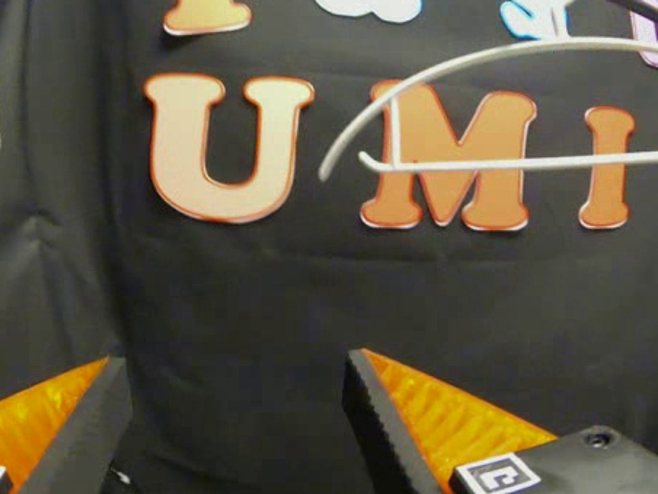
How much distance separates the camera from point [613, 2]?
33.7 cm.
How far does the camera sit from point [502, 5]?
90.3 cm.
What's the range from the camera to point [430, 286]?
93.5 cm.
Find the depth of point [601, 137].
88.9 cm.
How much distance separates the camera from point [604, 63]?
88.9 cm.
distance camera point [136, 375]
96.9 cm.
Please report the distance between the lens and point [223, 369].
95.3 cm.
